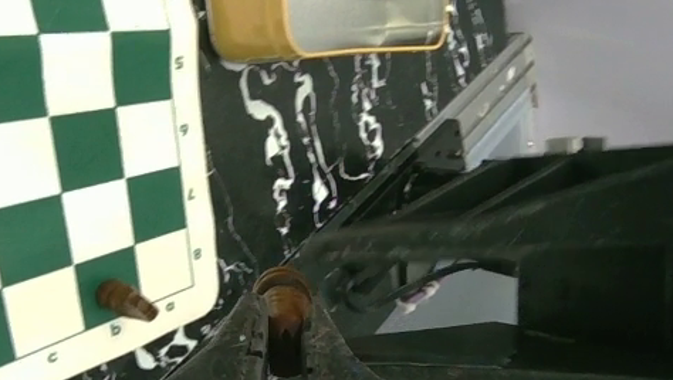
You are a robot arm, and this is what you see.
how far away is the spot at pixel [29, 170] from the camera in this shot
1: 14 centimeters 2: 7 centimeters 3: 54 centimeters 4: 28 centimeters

4: 28 centimeters

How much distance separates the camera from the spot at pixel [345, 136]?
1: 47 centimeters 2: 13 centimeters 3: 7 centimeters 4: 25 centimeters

1: 47 centimeters

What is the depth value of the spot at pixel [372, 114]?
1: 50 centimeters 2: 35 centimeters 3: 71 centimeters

1: 50 centimeters

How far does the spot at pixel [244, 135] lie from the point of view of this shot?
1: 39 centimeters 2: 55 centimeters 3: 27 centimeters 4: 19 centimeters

1: 39 centimeters

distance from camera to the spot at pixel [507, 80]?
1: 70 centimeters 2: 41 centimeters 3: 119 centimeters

1: 70 centimeters

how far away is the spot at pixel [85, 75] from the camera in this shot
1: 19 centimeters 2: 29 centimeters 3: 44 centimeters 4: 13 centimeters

2: 29 centimeters

